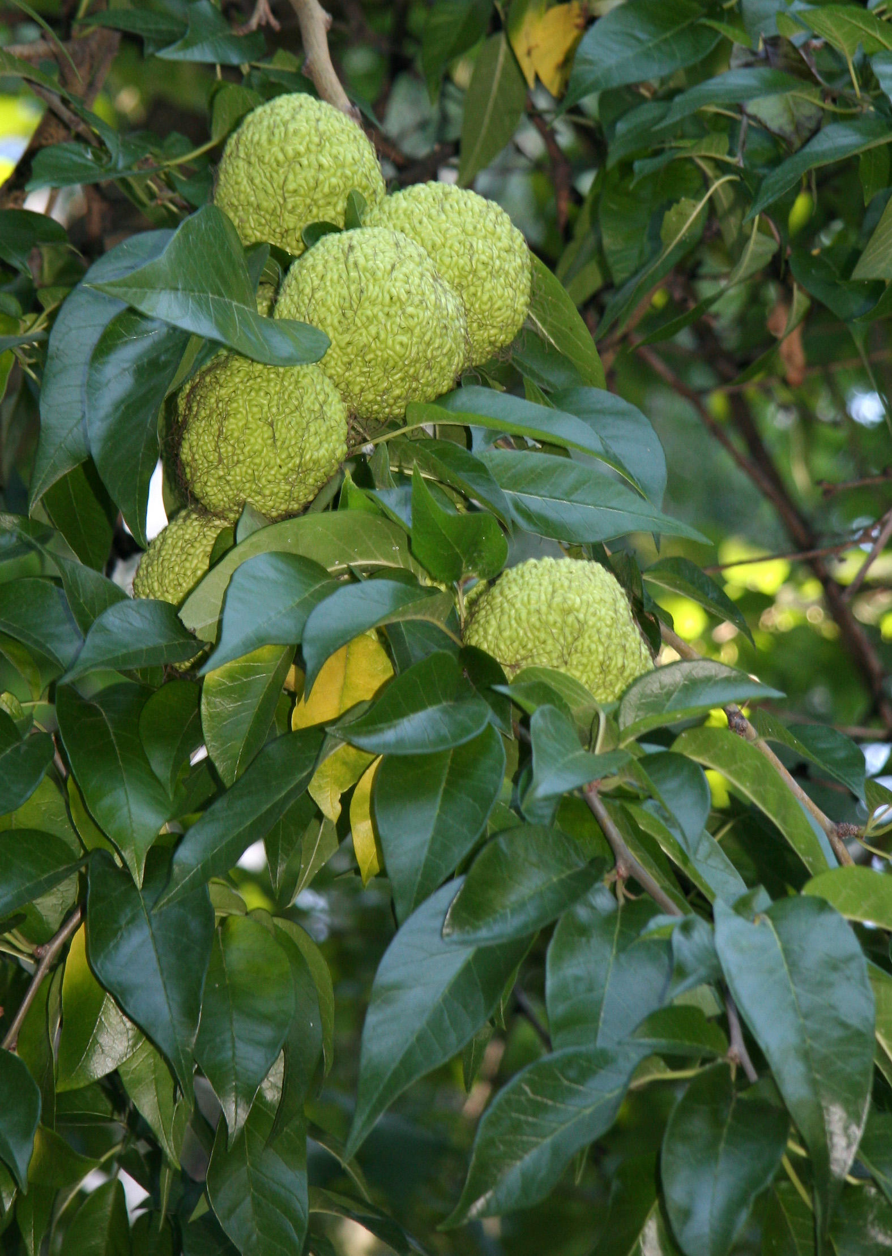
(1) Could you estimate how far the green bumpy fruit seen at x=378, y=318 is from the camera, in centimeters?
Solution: About 93.3 cm.
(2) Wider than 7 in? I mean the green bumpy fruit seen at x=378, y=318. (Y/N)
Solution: N.
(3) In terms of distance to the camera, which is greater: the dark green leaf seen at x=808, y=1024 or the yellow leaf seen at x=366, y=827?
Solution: The yellow leaf.
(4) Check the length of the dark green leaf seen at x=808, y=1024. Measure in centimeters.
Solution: About 14.4 cm.
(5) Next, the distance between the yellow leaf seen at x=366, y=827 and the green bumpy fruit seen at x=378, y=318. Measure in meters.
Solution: About 0.283 m.
